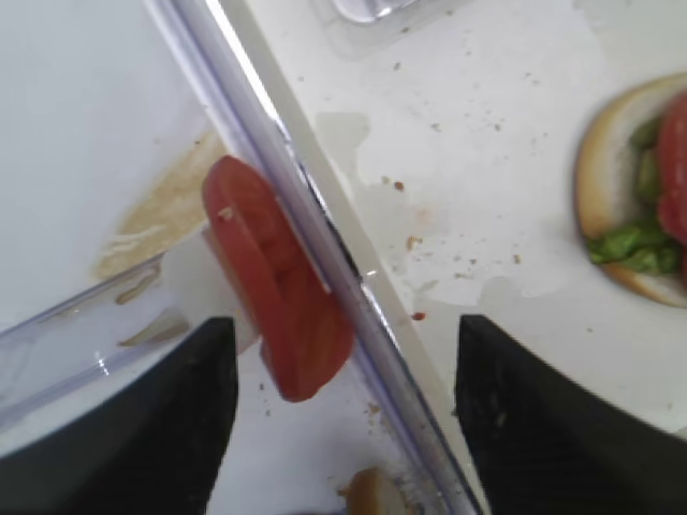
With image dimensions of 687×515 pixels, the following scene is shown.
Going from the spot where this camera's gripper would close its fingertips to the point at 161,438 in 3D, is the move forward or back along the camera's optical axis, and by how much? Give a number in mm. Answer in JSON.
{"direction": "back", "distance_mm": 46}

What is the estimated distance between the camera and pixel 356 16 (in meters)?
0.20

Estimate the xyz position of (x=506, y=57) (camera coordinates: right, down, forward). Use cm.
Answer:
(6.1, -6.7, 20.1)

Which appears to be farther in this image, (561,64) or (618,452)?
(561,64)

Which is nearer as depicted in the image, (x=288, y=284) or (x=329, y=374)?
(x=288, y=284)

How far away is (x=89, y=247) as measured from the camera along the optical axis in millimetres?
209

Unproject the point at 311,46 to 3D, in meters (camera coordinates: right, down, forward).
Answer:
(-0.012, -0.070, 0.198)

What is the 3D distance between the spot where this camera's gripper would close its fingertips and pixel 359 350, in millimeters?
101

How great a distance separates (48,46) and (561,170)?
200 mm

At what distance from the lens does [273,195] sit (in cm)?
17.6

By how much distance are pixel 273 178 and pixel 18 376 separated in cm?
13.5

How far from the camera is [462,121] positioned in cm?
20.4

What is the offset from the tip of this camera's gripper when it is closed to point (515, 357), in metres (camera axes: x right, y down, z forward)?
(0.030, -0.006, -0.026)

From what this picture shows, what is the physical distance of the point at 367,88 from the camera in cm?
20.1

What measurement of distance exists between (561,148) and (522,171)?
0.02m

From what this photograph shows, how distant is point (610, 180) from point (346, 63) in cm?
10.8

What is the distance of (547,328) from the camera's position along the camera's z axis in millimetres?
220

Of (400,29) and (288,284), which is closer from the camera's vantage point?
(288,284)

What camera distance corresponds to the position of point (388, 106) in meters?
0.20

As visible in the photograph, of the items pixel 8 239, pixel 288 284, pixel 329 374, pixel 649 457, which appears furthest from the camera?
pixel 8 239

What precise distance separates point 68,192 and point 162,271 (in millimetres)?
81

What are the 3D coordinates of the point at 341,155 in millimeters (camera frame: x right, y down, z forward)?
(-1, -30, 205)

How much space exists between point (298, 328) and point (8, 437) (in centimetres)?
15.0

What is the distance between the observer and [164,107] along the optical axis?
0.20 meters

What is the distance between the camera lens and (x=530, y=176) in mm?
209

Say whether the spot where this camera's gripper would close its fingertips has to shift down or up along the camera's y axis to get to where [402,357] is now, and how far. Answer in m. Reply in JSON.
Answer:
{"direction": "down", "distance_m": 0.021}

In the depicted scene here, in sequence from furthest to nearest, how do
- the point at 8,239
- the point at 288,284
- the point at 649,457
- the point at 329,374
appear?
the point at 8,239
the point at 329,374
the point at 288,284
the point at 649,457
